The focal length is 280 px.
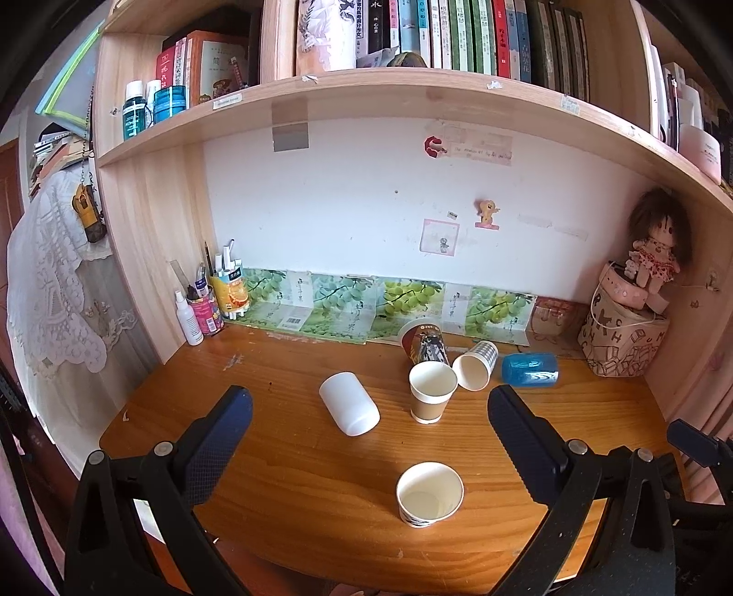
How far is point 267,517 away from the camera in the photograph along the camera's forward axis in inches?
10.83

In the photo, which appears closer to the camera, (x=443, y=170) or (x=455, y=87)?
(x=455, y=87)

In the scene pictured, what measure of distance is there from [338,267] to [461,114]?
1.348ft

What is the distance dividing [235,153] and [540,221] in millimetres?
670

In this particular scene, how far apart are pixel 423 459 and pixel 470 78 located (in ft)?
1.48

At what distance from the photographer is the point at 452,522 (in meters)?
0.27

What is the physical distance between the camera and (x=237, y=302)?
2.062 ft

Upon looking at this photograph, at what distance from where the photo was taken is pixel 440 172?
47.3cm

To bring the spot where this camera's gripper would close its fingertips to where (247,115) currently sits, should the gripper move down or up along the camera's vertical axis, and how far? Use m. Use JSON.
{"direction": "up", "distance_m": 0.286}

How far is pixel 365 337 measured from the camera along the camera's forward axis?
59.9 cm

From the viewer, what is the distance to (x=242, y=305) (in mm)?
643

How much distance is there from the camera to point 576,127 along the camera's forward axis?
19.8 cm

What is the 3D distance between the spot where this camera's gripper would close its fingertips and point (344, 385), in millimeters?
300

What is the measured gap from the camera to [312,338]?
0.60 metres

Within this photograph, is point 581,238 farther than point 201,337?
No

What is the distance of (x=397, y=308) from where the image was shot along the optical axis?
25.52 inches

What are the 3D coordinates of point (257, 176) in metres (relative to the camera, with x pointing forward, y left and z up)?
(0.545, 0.244, 0.287)

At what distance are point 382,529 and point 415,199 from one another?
54.6 cm

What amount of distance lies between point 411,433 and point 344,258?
15.17 inches

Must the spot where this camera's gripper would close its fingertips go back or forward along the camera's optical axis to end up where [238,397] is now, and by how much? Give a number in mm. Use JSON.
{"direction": "back", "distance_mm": 37}

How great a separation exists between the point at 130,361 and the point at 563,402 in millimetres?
935

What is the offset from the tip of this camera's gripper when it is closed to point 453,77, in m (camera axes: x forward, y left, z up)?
(0.034, -0.070, 0.220)

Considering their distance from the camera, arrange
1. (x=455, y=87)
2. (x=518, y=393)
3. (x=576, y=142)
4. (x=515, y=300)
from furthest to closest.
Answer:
1. (x=515, y=300)
2. (x=518, y=393)
3. (x=576, y=142)
4. (x=455, y=87)

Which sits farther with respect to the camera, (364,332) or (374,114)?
(364,332)

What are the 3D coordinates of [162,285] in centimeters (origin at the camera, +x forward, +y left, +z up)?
(48.8, 44.0, 4.5)

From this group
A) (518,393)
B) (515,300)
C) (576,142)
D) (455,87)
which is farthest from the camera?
(515,300)

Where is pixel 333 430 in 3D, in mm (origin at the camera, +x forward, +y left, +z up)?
(405, 53, -193)
